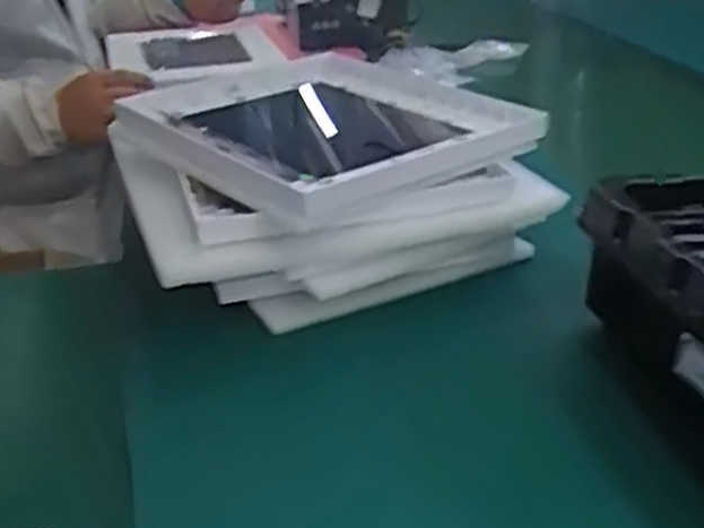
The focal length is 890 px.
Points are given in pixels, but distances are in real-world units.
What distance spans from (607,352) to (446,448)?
13.6cm

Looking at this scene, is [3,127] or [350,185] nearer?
[350,185]

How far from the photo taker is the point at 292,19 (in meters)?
1.504

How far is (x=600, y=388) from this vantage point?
0.649 metres

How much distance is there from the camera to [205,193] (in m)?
0.703

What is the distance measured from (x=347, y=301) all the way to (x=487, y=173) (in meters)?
0.153

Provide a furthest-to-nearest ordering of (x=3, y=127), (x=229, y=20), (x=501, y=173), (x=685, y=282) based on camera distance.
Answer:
(x=229, y=20), (x=3, y=127), (x=501, y=173), (x=685, y=282)

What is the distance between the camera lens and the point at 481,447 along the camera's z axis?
0.653m

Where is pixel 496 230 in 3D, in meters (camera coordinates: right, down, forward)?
(0.118, -0.028, 0.724)

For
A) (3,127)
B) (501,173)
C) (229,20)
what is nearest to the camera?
(501,173)

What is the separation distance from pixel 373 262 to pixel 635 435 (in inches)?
9.04

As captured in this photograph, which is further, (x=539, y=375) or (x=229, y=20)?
(x=229, y=20)

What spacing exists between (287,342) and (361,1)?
2.821ft

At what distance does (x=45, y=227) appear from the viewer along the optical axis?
1324mm

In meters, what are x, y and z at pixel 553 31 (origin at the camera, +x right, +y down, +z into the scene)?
(0.432, -0.499, 1.900)

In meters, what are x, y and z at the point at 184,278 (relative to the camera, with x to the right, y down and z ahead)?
(-0.115, 0.010, 0.616)

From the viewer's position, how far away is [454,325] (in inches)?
27.70

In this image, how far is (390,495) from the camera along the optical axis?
64.4cm

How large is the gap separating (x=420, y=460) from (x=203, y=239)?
8.95 inches

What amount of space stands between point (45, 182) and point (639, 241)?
92.8 cm

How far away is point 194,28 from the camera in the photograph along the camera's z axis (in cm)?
146.1

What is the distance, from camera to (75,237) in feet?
4.492

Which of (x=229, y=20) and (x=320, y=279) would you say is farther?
(x=229, y=20)
